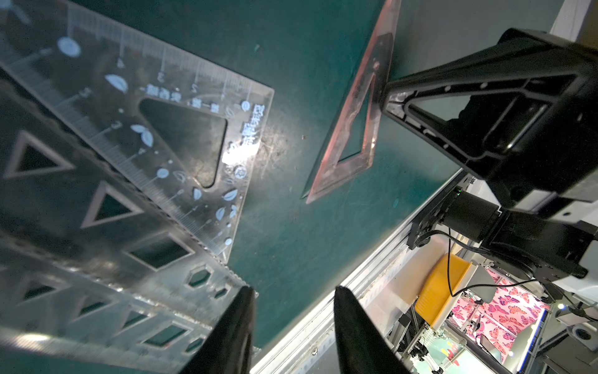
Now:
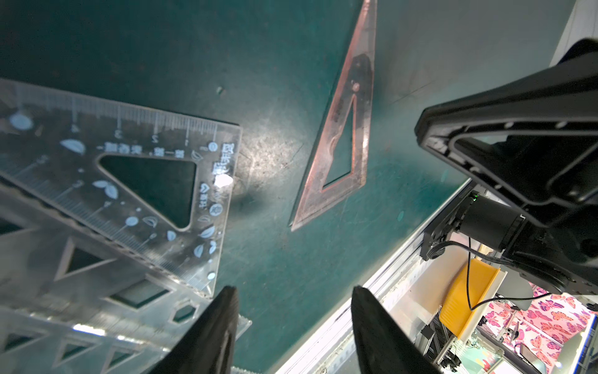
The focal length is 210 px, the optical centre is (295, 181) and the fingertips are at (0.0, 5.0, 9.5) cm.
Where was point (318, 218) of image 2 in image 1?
[328, 195]
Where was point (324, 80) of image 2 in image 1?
[348, 54]
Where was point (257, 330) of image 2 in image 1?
[261, 303]
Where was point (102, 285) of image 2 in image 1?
[127, 239]
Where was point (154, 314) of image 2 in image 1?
[171, 276]
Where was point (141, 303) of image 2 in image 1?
[160, 262]
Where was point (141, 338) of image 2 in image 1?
[157, 300]
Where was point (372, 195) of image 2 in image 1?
[374, 178]
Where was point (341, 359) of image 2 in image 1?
[330, 340]
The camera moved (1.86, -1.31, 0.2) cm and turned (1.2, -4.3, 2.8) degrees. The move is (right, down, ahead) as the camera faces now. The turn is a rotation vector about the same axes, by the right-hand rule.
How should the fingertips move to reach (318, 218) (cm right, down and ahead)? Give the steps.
In image 1: (328, 195)
Lens distortion: small
Corrected for the turn = (328, 195) rotated by (-1.2, 4.3, -2.8) degrees = (345, 198)
Parallax in x = 345 - 318 = 27 px
Pixels from centre = 345 - 295 = 50 px
Depth = (focal length · move right - pixels from centre · move ahead) / parallax = (210 · 1.86 - 50 · 0.2) / 27 = (390.6 - 10) / 27 = 380.6 / 27 = 14.1 cm
Right of the camera ≈ 1.5 cm
Down from the camera ≈ 2.3 cm
Offset = (right, down, depth) - fingertips = (1.5, 2.3, 14.1) - (0.0, 5.0, 9.5) = (1.5, -2.7, 4.6) cm
Between the fingers? no
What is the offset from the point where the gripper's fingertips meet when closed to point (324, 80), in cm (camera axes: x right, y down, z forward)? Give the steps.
In image 1: (348, 54)
Lens distortion: small
Corrected for the turn = (348, 54) rotated by (-1.2, 4.3, -2.8) degrees = (358, 55)
Parallax in x = 358 - 324 = 34 px
Pixels from centre = 358 - 295 = 63 px
Depth = (focal length · move right - pixels from centre · move ahead) / parallax = (210 · 1.86 - 63 · 0.2) / 34 = (390.6 - 12.6) / 34 = 378 / 34 = 11.1 cm
Right of the camera ≈ 1.5 cm
Down from the camera ≈ -5.0 cm
Offset = (right, down, depth) - fingertips = (1.5, -5.0, 11.1) - (0.0, 5.0, 9.5) = (1.5, -10.0, 1.6) cm
Between the fingers? no
